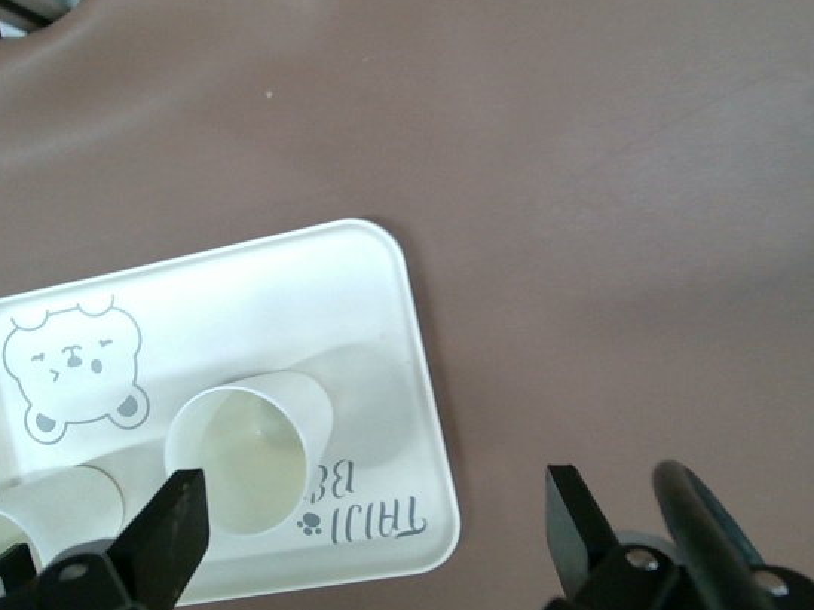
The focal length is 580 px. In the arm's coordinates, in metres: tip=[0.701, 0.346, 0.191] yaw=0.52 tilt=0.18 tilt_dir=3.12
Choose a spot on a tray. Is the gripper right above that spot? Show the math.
Tray: pixel (381, 293)
Where the gripper would land: (442, 355)
Offset right in the picture: about -0.036 m
Offset up in the picture: about 0.039 m
Picture right, in the arm's axes = (cos(yaw), sin(yaw)) = (cos(0.52), sin(0.52)) = (0.868, 0.497)
Picture up, in the arm's axes = (-sin(yaw), cos(yaw)) = (-0.497, 0.868)
Move = offset right * picture right + offset up * picture up = -0.036 * (0.868, 0.497) + 0.039 * (-0.497, 0.868) = (-0.051, 0.016) m
Goal = tip + move = (0.701, 0.346) + (-0.051, 0.016) = (0.650, 0.362) m
Distance to move = sqrt((-0.051)^2 + 0.016^2) = 0.053 m
Lined up (within 0.02 m)? 0.053 >= 0.02, so no
